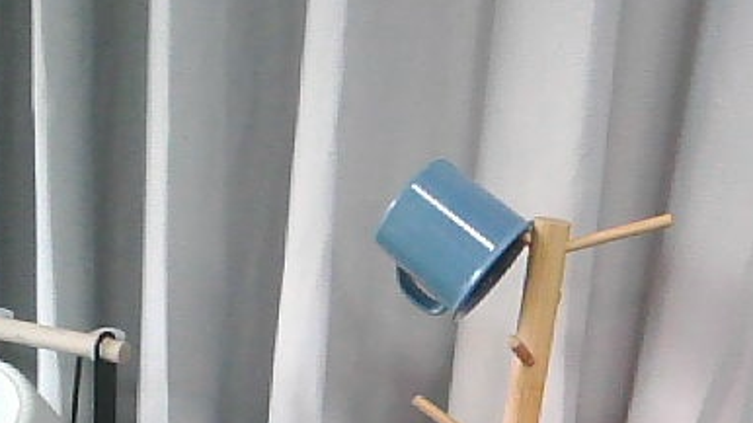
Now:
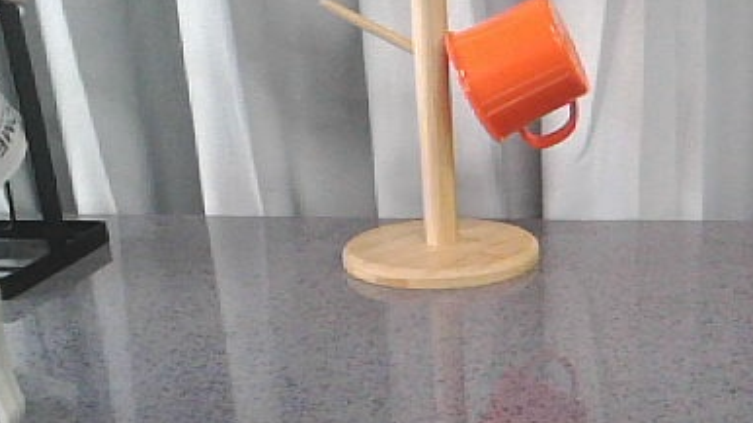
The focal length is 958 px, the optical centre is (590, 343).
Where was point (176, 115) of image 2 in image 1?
[252, 419]
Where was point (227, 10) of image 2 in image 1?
[323, 347]
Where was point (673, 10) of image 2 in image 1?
out of view
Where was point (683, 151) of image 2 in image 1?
out of view
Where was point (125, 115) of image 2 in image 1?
[202, 414]
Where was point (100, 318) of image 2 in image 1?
out of view
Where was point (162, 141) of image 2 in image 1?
out of view
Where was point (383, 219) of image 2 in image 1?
out of view
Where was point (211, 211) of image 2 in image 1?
out of view
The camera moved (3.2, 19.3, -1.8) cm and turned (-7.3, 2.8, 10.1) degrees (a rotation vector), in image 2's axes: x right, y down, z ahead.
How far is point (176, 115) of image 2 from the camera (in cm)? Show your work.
In image 1: (252, 419)
Lens distortion: small
Without the rotation = (252, 419) rotated by (7.3, -2.8, -10.1) degrees = (209, 361)
Shift in y = 361 - 115 = 246 px
Pixels from centre = 361 - 343 = 18 px
Depth = (focal length × move down - pixels from centre × move ahead) / shift = (958 × 19.3 - 18 × (-1.8)) / 246 = (18489.4 - (-32.4)) / 246 = 18521.8 / 246 = 75.3 cm
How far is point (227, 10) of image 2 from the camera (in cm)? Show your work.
In image 1: (323, 347)
Lens distortion: small
Without the rotation = (323, 347) rotated by (7.3, -2.8, -10.1) degrees = (265, 276)
Shift in y = 276 - 10 = 266 px
Pixels from centre = 276 - 343 = -67 px
Depth = (focal length × move down - pixels from centre × move ahead) / shift = (958 × 19.3 - (-67) × (-1.8)) / 266 = (18489.4 - 120.6) / 266 = 18368.8 / 266 = 69.1 cm
